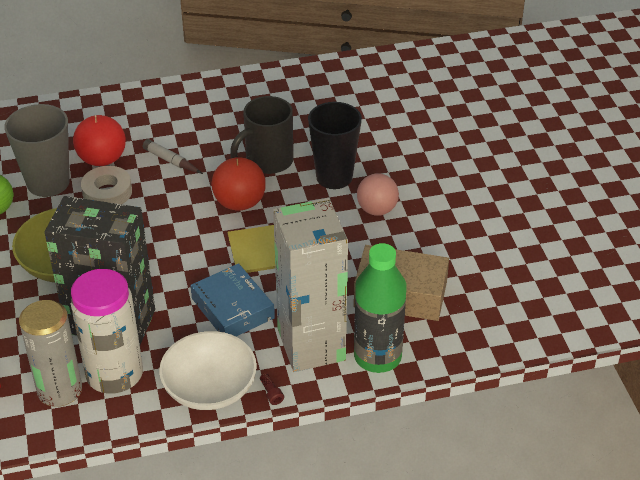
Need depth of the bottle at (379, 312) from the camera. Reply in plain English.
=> Depth: 1.43 meters.
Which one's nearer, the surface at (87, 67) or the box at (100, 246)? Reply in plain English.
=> The box at (100, 246) is the nearer one.
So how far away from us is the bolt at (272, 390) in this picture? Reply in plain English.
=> About 1.46 meters.
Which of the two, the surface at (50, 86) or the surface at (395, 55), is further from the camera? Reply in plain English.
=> The surface at (50, 86) lies farther out.
